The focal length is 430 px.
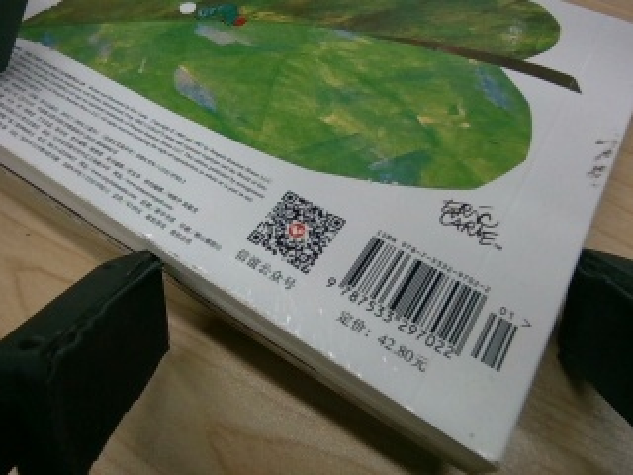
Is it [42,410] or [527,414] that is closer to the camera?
[42,410]

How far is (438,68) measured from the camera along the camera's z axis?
99mm

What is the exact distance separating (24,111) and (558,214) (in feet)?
0.373

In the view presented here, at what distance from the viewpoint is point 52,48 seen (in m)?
0.106

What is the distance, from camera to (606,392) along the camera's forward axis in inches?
2.84

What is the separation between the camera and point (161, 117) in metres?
0.093

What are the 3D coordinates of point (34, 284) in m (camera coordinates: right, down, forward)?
(-0.074, 0.012, 0.114)

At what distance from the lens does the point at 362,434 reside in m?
0.090

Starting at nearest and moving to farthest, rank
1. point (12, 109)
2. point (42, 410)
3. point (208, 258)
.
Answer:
point (42, 410) < point (208, 258) < point (12, 109)

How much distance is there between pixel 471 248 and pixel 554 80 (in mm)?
51

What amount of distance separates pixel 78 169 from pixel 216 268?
0.039 metres

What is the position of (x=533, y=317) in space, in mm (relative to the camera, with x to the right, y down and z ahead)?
(35, 13, 69)

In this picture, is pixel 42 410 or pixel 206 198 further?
pixel 206 198

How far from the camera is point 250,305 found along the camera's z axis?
0.072 meters

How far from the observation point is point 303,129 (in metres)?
0.090

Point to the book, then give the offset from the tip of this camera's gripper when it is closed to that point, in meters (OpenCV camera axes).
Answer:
(418,297), offset (0.006, 0.004, -0.041)

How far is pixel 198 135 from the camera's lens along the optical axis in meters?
0.090
